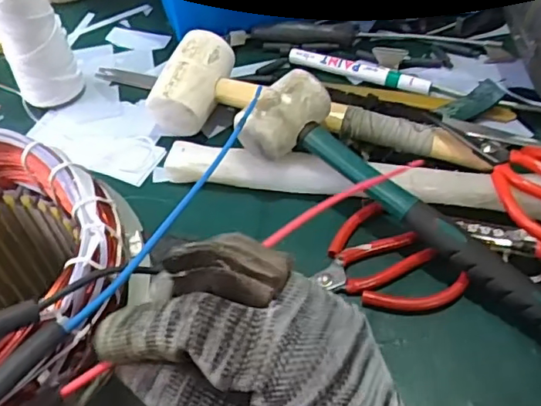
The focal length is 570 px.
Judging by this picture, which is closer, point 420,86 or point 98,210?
point 98,210

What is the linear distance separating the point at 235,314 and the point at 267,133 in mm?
255

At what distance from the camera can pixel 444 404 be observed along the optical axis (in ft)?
1.155

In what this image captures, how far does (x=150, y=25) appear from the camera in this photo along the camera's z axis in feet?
2.081

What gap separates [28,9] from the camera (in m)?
0.481

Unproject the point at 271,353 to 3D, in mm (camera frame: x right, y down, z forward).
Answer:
(0, 46, 174)

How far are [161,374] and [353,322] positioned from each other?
6.9 centimetres

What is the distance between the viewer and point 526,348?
0.363m

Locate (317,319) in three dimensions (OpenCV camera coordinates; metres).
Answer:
(0.015, 0.038, 0.185)

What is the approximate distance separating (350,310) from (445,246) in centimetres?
20.9

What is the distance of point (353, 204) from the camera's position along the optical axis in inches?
17.80

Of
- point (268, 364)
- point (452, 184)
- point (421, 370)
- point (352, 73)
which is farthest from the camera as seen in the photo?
point (352, 73)

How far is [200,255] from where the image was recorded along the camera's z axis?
18.9cm

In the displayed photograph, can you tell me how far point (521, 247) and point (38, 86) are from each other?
433 millimetres

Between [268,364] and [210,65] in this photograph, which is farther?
[210,65]

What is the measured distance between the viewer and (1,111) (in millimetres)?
551

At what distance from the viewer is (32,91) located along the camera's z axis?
0.533 meters

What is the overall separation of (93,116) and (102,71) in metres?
0.070

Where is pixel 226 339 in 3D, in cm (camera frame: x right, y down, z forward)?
(-1.3, 4.2, 17.6)

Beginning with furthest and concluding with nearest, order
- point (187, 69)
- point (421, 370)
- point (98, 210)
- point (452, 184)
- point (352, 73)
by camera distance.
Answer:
point (352, 73)
point (187, 69)
point (452, 184)
point (421, 370)
point (98, 210)

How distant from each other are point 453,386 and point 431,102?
0.870 feet

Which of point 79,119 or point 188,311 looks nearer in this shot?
point 188,311

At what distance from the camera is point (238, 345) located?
17.5 centimetres
